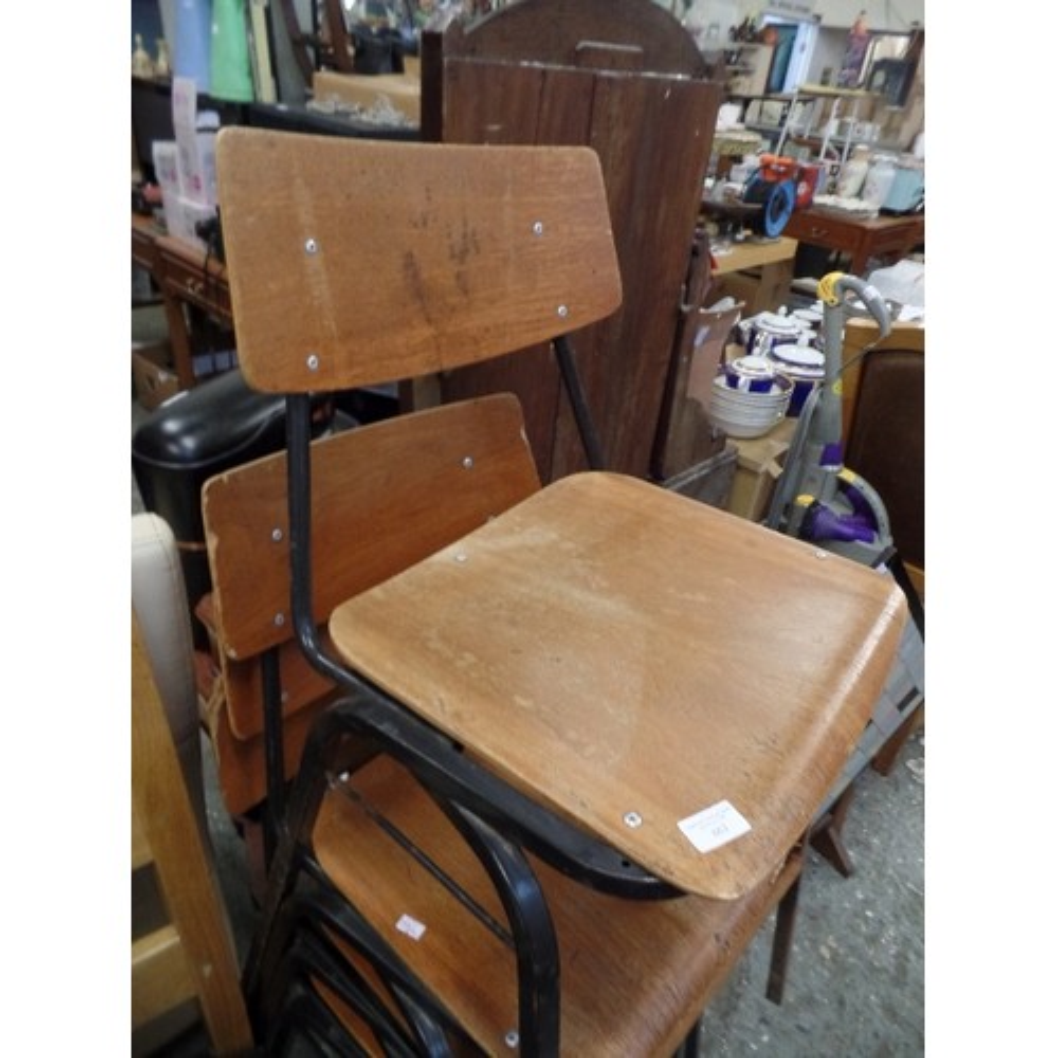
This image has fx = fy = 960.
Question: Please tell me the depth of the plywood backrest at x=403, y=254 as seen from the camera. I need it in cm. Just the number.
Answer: 93.1

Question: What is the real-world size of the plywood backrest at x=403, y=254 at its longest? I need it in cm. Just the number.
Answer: 36.7

